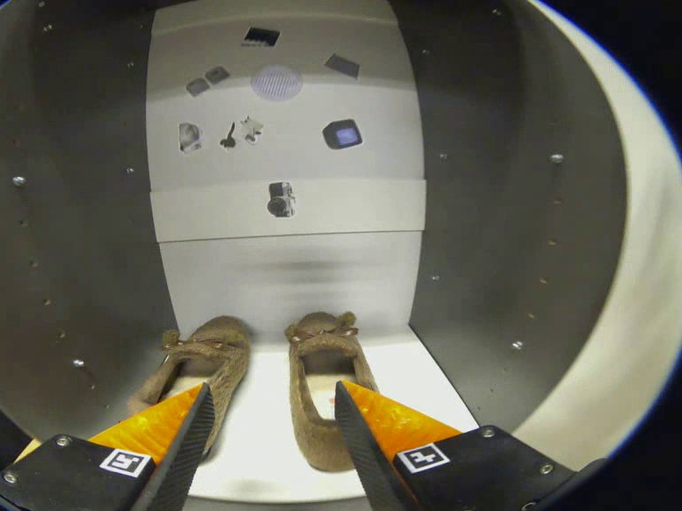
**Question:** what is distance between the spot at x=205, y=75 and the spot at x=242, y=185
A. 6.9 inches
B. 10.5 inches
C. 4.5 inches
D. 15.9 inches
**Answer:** A

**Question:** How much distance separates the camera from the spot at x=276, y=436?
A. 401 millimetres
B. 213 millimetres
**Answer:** B

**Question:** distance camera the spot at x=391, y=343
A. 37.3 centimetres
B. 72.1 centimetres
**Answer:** A

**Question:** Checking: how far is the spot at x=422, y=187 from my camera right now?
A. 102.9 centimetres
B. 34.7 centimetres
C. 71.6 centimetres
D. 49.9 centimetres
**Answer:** B

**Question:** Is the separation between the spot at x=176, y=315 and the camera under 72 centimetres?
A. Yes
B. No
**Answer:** A

